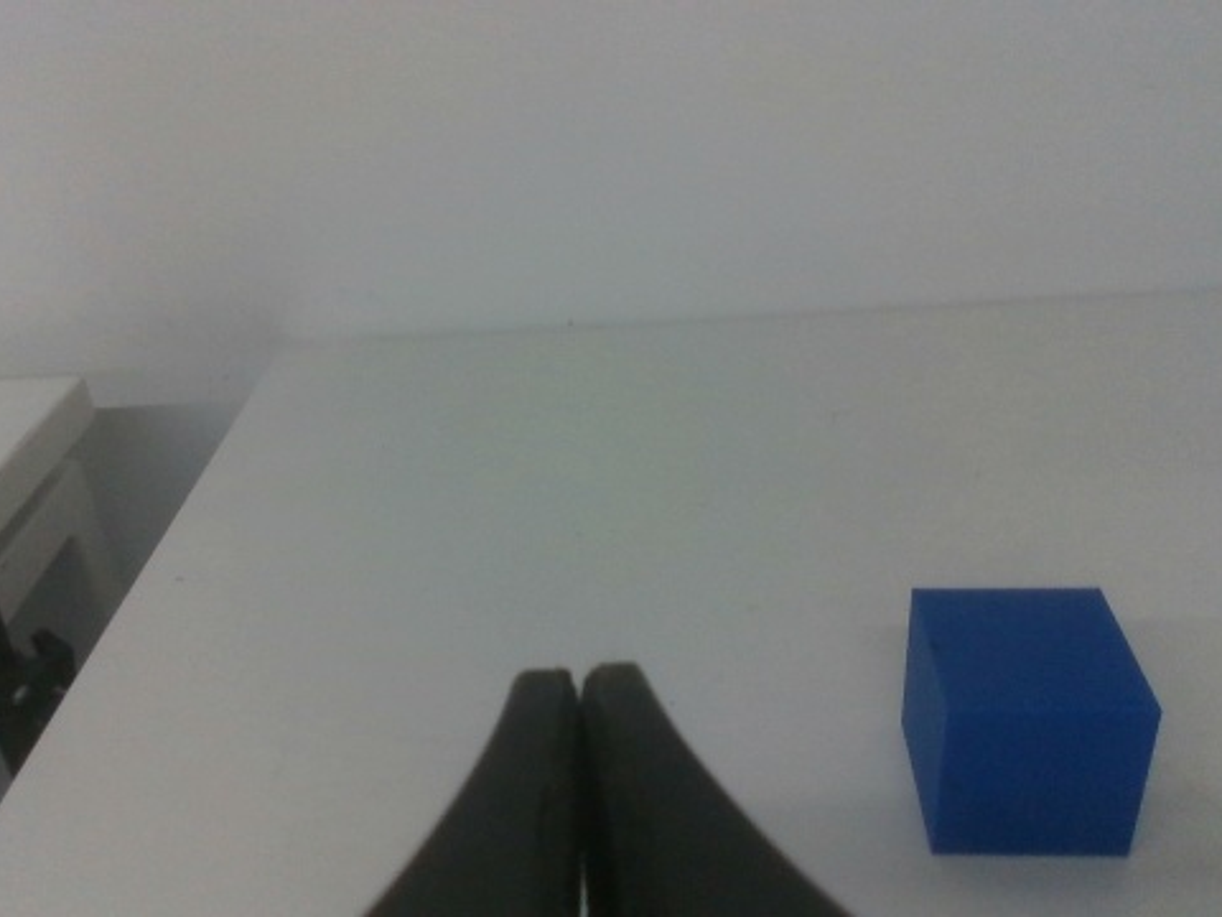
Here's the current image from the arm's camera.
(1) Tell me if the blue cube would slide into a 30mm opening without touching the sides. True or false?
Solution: false
